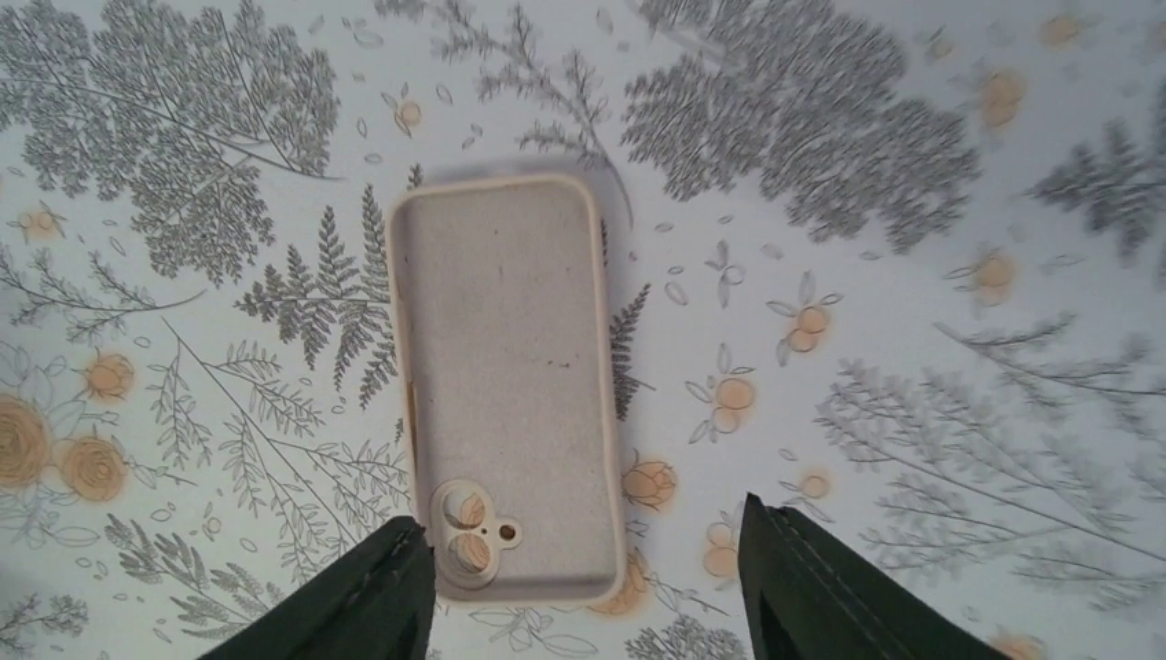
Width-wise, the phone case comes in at 0.077 metres.
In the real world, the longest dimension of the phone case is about 0.155 metres.
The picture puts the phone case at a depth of 0.214 metres.
